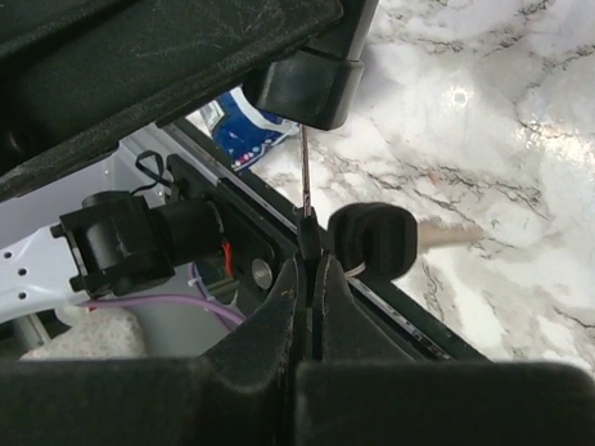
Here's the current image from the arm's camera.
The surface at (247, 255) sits 499 millimetres from the camera.
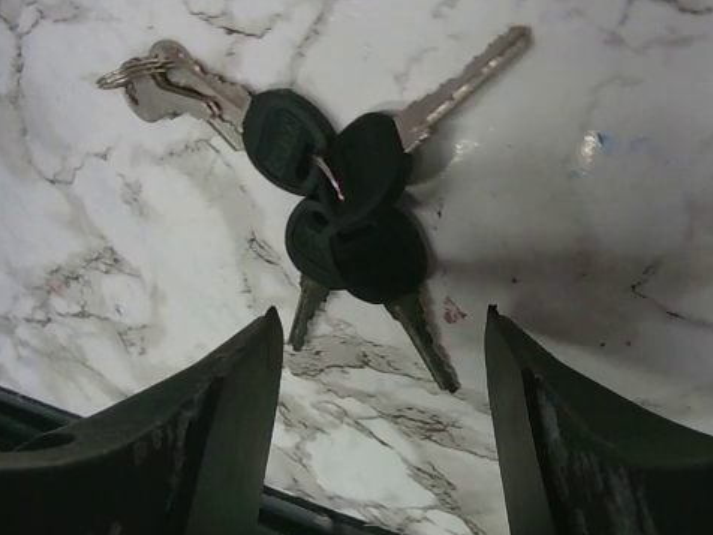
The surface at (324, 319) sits 196 millimetres from the camera.
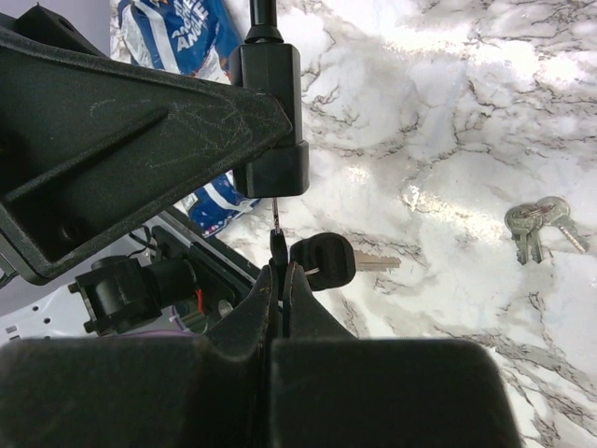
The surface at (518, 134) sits 237 millimetres from the camera.
